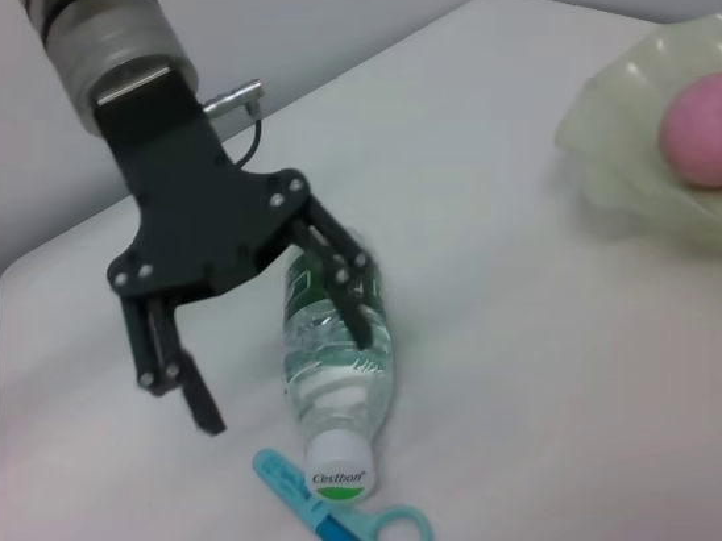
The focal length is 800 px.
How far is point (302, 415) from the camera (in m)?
0.386
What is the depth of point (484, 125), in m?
0.635
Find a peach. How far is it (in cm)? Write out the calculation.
Location: (701, 132)
Opposite edges: (701, 78), (701, 186)
Apparent span = 186 − 78 = 108 px
Real span ≈ 6.0 cm
Distance = focal length × real span / apparent span = 800 × 6.0 / 108 = 44.4 cm
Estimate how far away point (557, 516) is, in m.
0.338
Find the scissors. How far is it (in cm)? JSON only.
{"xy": [332, 521], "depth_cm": 37.4}
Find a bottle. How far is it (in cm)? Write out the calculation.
Location: (339, 383)
Opposite edges: (285, 379), (392, 376)
Apparent span = √((392 − 285)² + (379 − 376)²) = 107 px
Real span ≈ 5.4 cm
Distance = focal length × real span / apparent span = 800 × 5.4 / 107 = 40.4 cm
